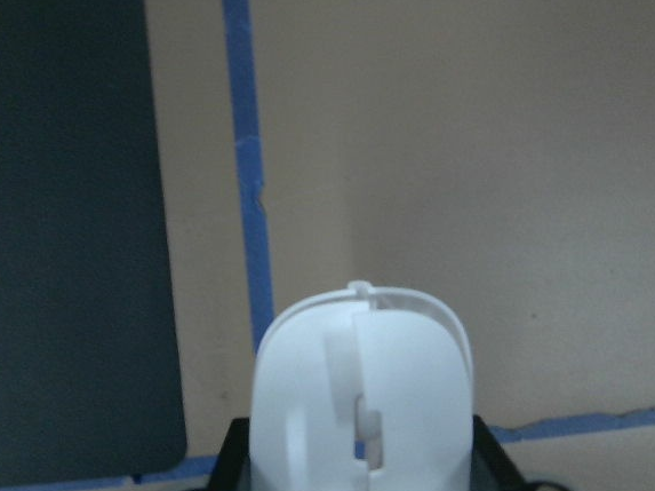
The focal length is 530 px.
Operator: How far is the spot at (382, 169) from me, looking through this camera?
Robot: around 219 millimetres
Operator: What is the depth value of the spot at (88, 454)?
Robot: around 219 millimetres
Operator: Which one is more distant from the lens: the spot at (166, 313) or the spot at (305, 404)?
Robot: the spot at (166, 313)
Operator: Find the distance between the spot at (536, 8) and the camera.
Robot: around 218 millimetres
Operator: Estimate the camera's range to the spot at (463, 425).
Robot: around 130 millimetres
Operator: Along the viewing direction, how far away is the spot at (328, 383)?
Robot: around 125 millimetres
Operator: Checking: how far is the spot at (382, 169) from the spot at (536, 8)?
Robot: around 90 millimetres
